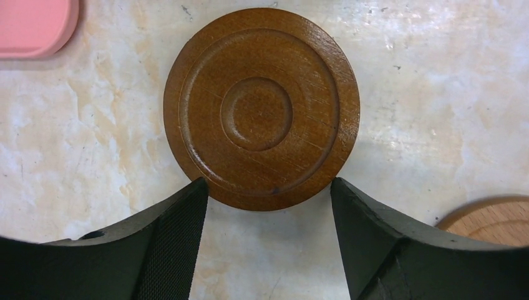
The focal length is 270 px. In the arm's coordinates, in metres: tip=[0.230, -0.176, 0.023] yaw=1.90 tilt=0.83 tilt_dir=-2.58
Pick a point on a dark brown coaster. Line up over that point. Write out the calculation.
Dark brown coaster: pixel (261, 100)
Where the gripper would land: (269, 184)
Gap right in the image ≈ -0.004 m
Gap up in the image ≈ 0.047 m
Image right, in the arm's axes = (cos(yaw), sin(yaw)) = (cos(1.90), sin(1.90)) = (-0.323, 0.946)
Image up, in the arm's axes = (-sin(yaw), cos(yaw)) = (-0.946, -0.323)
Move = gap right * image right + gap up * image up = -0.004 * (-0.323, 0.946) + 0.047 * (-0.946, -0.323) = (-0.043, -0.019) m
Target = tip + move = (0.230, -0.176) + (-0.043, -0.019) = (0.187, -0.195) m
Distance to move = sqrt((-0.043)^2 + (-0.019)^2) = 0.047 m
Already lined up (within 0.02 m)? 0.047 >= 0.02, so no
